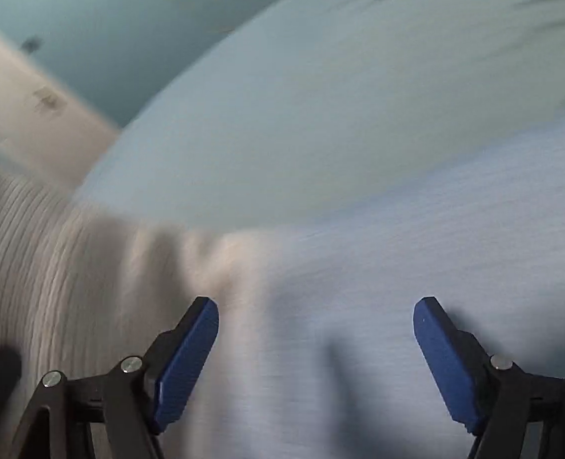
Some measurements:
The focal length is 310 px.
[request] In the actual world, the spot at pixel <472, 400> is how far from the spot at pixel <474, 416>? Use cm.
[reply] 0.5 cm.
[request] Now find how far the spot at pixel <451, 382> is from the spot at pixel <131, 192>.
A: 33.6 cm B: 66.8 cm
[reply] B
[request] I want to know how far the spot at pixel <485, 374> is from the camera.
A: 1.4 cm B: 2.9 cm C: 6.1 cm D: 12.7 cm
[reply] C
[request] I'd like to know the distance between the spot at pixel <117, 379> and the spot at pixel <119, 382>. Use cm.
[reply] 0.2 cm.
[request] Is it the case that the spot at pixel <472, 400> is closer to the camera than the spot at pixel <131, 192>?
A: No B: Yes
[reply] B
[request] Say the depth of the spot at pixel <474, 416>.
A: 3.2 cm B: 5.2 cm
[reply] B
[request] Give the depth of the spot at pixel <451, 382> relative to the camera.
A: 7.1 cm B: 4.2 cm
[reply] A
